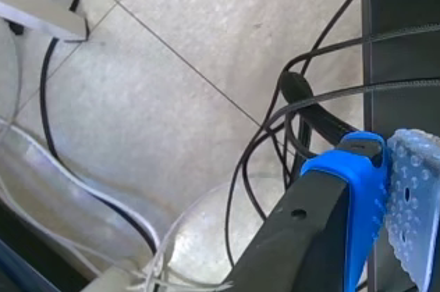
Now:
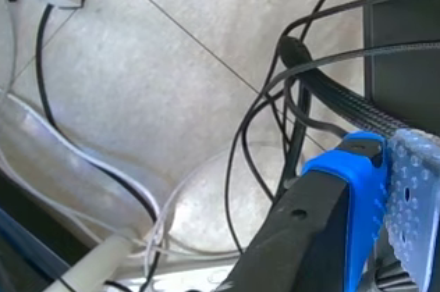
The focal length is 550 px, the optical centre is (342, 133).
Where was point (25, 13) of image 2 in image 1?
[31, 46]
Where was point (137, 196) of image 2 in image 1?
[137, 228]
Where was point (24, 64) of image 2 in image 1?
[28, 96]
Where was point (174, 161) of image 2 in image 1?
[175, 193]
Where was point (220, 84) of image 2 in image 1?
[222, 116]
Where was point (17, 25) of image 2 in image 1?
[22, 58]
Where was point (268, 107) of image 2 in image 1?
[268, 140]
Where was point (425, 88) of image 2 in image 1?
[423, 123]
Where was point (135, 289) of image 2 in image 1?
out of view
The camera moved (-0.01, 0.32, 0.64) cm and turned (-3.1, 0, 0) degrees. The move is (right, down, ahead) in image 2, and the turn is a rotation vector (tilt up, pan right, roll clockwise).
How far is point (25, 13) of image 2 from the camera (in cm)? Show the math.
Same point in image 1: (31, 46)
Lens distortion: small
With the camera's turn undone = (31, 46) rotated by (3.1, 0, 0) degrees = (28, 15)
Shift in x = 28 - 25 = 3 px, too small to triangulate
Depth by eye ≈ 77.5 cm
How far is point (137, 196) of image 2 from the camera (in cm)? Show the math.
Same point in image 1: (137, 228)
Lens distortion: small
With the camera's turn undone = (137, 228) rotated by (3.1, 0, 0) degrees = (139, 198)
Shift in x = 139 - 137 = 2 px, too small to triangulate
Depth by eye ≈ 81.5 cm
